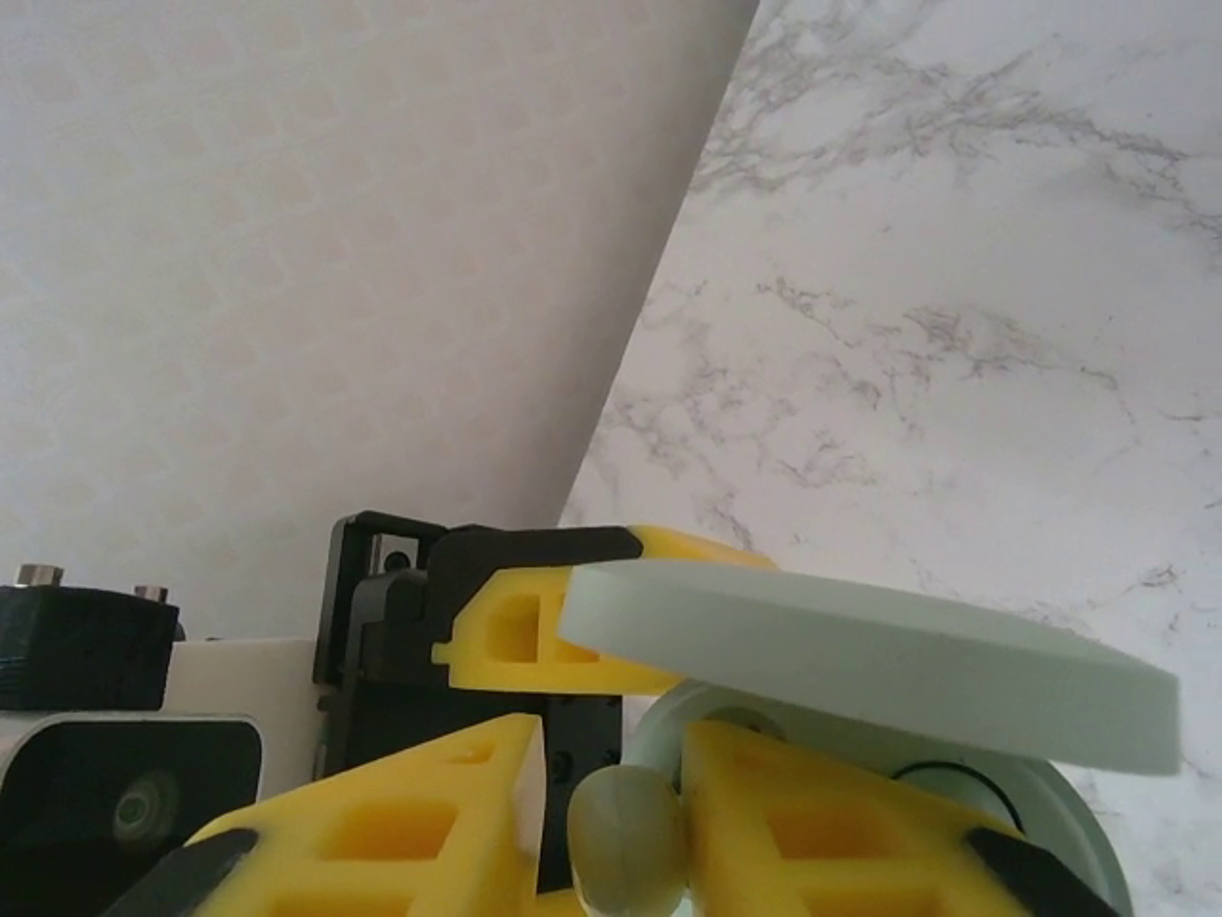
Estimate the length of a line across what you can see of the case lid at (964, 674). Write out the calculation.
True span: about 5.3 cm
Opposite edges: (568, 591), (1181, 720)
Apparent span = sqrt((1181 - 568)^2 + (720 - 591)^2) = 626 px
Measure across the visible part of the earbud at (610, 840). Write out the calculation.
True span: about 1.3 cm
Opposite edges: (569, 840), (686, 840)
Apparent span = 686 - 569 = 117 px
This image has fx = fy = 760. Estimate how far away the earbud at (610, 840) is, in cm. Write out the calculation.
Depth = focal length * true span / apparent span = 760 * 1.3 / 117 = 8.4 cm
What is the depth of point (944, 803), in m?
0.07
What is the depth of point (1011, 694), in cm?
5.6
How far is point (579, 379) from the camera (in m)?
0.76
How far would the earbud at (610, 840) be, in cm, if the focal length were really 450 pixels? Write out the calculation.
Depth = focal length * true span / apparent span = 450 * 1.3 / 117 = 5.0 cm
